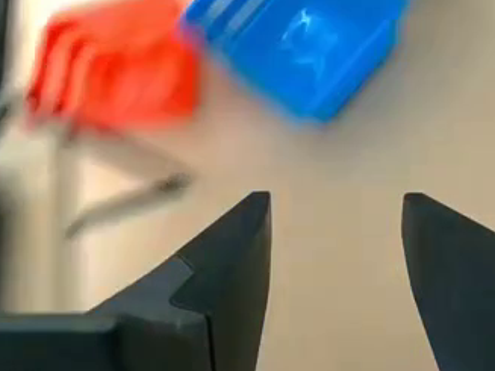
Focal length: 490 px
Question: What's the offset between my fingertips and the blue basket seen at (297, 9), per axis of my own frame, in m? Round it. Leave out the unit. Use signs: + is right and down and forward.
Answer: -0.01, -0.01, 0.35

